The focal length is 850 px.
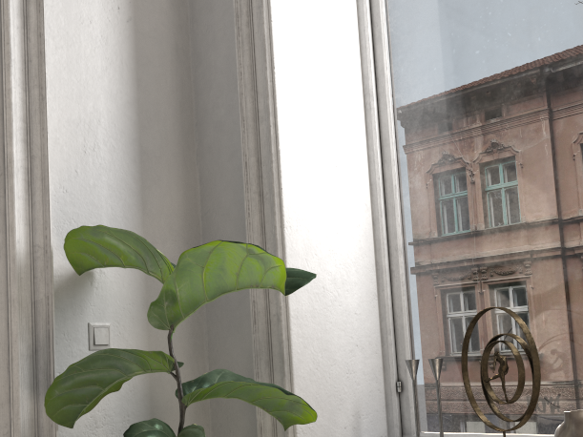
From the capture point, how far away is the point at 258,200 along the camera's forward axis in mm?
2614

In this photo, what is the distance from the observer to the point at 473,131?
2.76 metres

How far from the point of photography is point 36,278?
2272 mm

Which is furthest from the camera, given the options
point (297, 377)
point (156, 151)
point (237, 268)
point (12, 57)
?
point (156, 151)

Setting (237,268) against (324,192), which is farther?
(324,192)

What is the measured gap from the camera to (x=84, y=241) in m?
2.29

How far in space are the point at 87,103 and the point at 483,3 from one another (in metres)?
1.28

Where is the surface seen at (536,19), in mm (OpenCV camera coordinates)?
(728, -591, 2657)

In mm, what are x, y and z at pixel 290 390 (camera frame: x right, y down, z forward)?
(-2, 508, 2479)

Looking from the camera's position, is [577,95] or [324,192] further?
[324,192]

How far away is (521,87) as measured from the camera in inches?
105

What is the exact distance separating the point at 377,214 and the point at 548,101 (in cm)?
64

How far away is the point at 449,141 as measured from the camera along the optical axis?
281 cm

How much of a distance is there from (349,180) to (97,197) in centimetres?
85

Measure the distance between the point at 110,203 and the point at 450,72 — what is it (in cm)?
118

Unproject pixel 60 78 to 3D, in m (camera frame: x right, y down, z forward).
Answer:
(-0.68, -0.41, 2.47)

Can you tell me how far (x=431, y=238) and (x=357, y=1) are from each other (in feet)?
2.90

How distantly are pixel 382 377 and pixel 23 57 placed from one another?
151cm

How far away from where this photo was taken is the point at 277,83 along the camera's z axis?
2643 mm

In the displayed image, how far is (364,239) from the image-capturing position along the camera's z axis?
287 centimetres

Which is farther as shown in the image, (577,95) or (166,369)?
(577,95)

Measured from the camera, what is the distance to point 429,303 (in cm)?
280

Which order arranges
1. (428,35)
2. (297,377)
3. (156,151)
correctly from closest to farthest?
1. (297,377)
2. (156,151)
3. (428,35)
